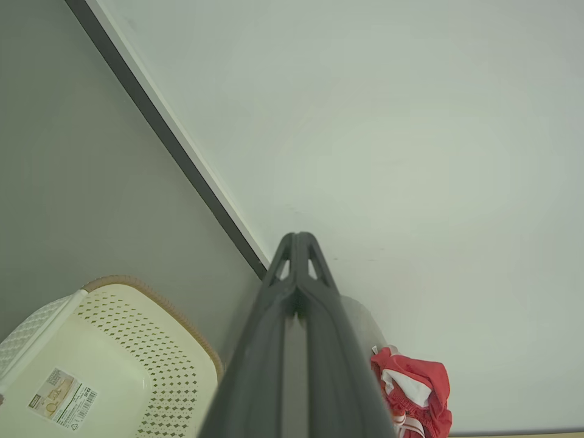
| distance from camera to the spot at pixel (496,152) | 59.4 cm |
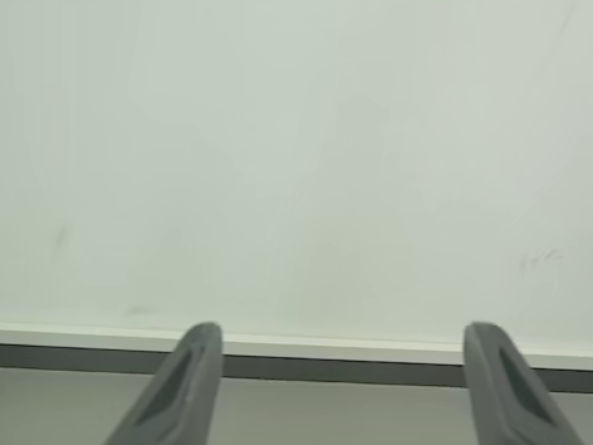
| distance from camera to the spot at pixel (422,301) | 76.4 cm |
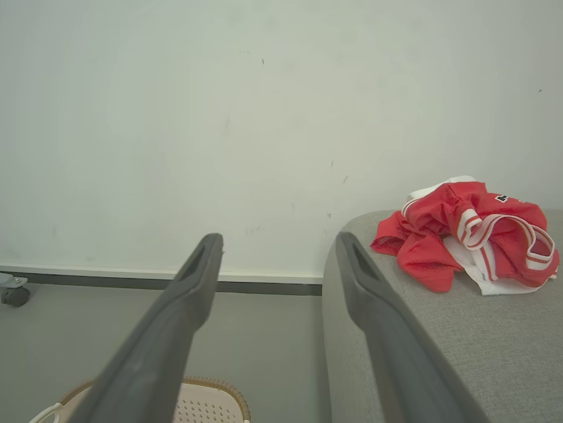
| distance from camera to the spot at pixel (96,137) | 68.3 cm |
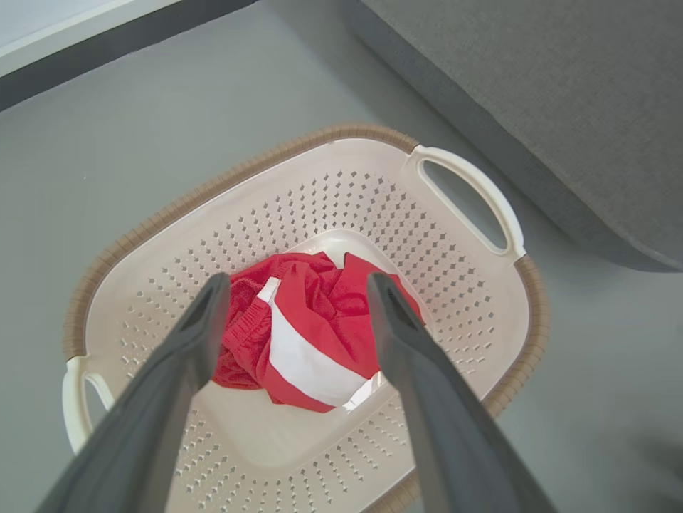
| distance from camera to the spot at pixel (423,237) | 35.9 cm |
